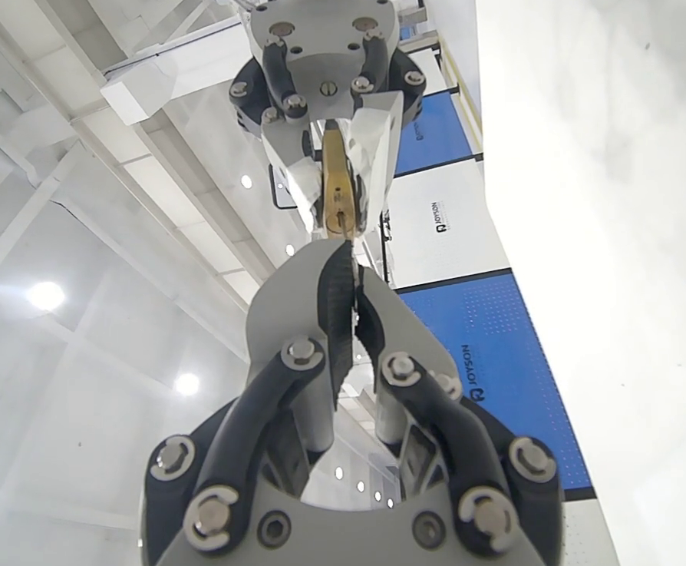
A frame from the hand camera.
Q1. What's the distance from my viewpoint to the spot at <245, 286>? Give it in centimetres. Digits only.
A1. 557.2

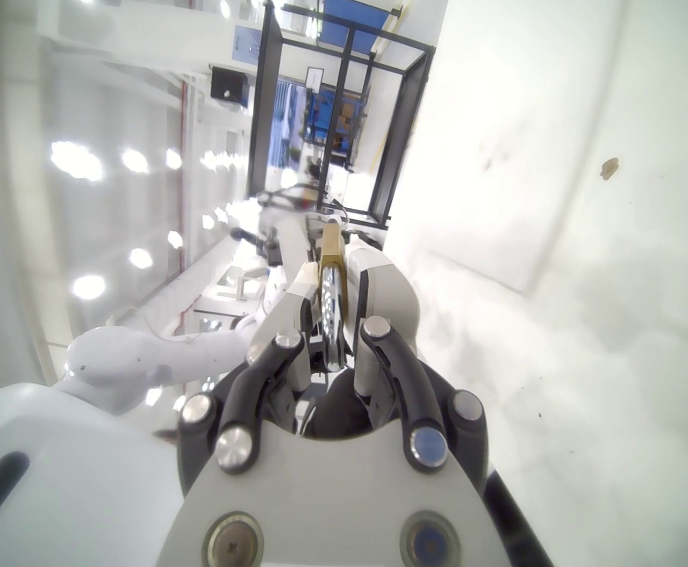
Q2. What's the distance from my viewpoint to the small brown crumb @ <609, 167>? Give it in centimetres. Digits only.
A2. 16.0

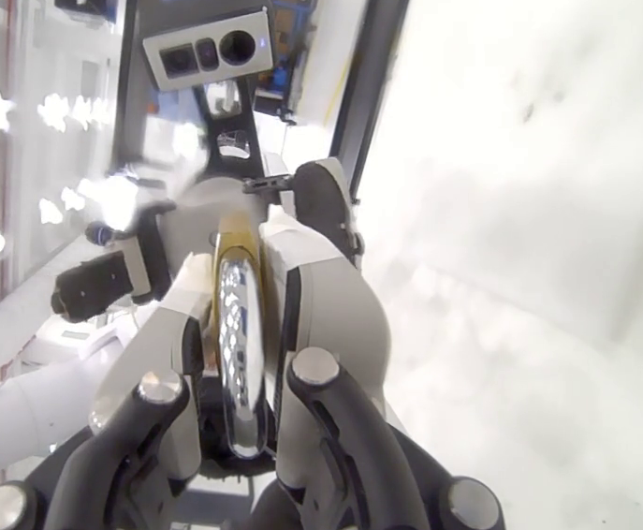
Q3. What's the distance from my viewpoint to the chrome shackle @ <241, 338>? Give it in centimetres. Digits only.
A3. 10.4

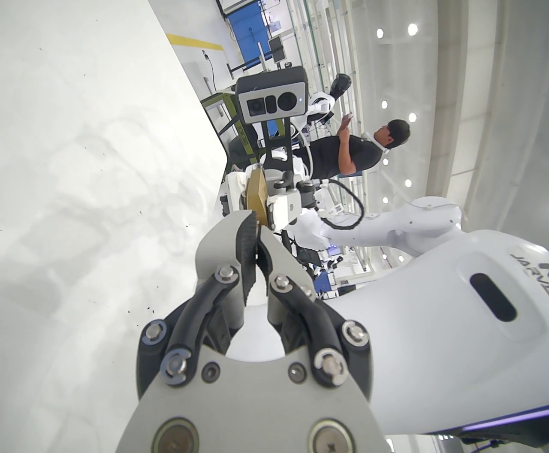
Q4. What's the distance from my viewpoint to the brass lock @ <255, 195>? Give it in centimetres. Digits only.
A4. 12.6

